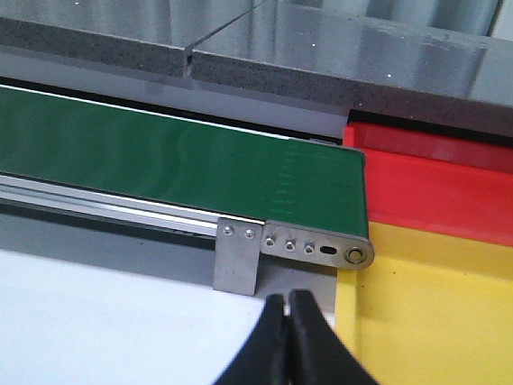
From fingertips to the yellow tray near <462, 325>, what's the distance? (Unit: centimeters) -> About 27.9 centimeters
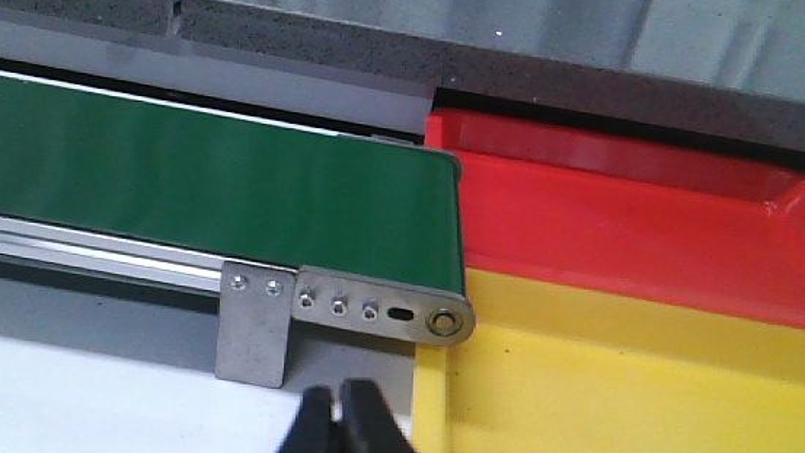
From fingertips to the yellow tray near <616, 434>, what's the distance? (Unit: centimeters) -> About 27.9 centimeters
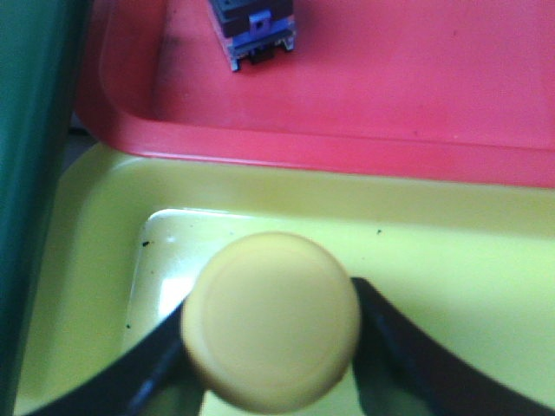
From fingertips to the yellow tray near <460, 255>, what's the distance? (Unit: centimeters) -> About 9.1 centimeters
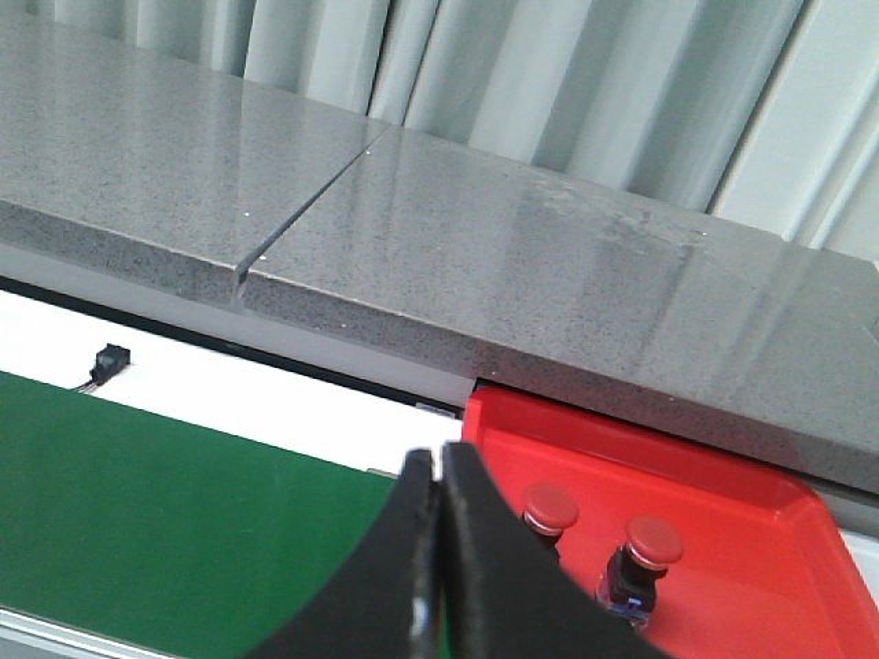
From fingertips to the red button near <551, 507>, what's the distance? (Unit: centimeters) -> About 33.9 centimeters
